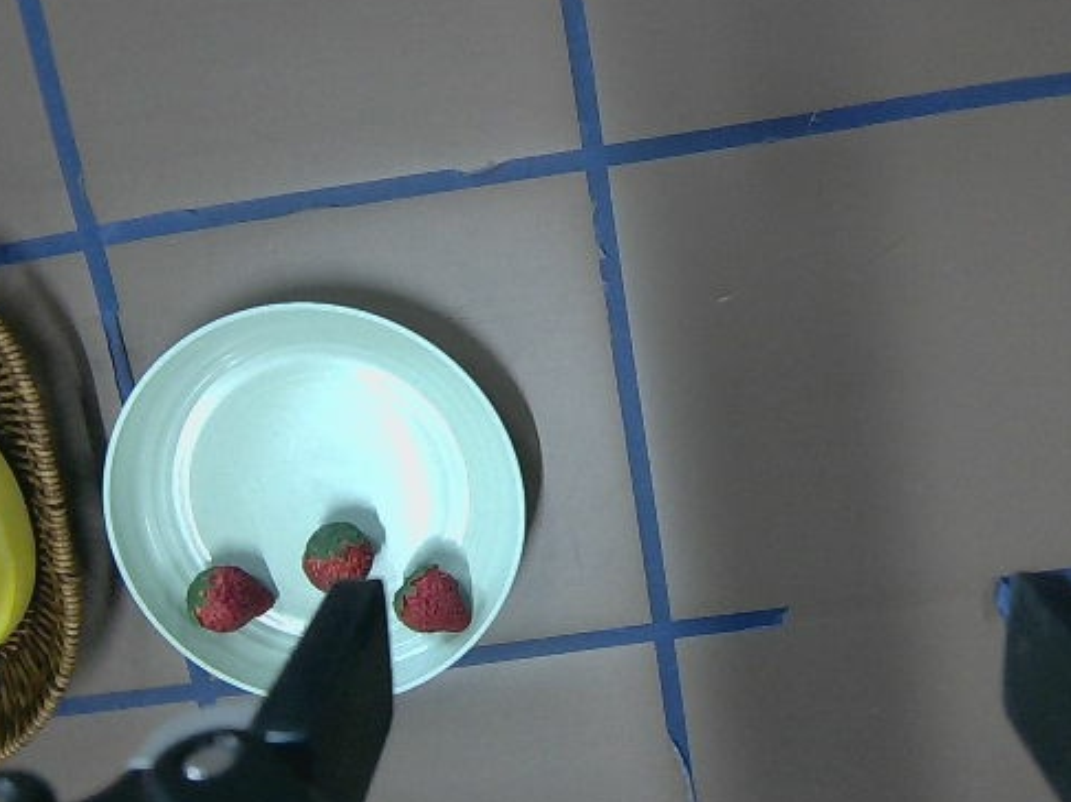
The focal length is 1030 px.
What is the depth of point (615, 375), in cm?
48.6
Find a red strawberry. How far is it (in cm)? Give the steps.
Position in the image: (430, 602)
Endpoints: (408, 580), (460, 631)
Size in the image = √((460 - 408)² + (631 - 580)²) = 73 px
True size ≈ 3.5 cm
Distance = focal length × true size / size in the image = 1030 × 3.5 / 73 = 49.4 cm
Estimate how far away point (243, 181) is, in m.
0.470
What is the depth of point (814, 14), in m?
0.451
